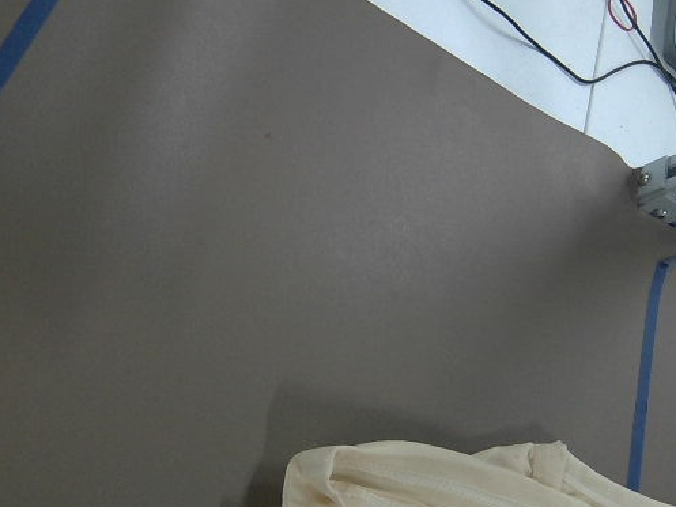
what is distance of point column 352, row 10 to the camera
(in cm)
about 38.0 cm
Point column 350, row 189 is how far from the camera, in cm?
about 34.4 cm
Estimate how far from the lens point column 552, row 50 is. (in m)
about 0.614 m
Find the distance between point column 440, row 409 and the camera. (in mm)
about 332 mm
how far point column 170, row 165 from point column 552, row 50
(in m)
about 0.448 m
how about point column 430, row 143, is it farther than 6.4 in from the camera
yes
